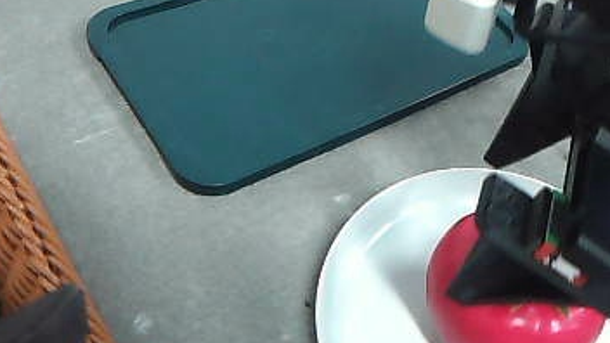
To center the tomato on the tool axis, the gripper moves 5.6 cm to the right and 14.6 cm down.
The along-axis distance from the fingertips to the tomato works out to 18.7 cm.
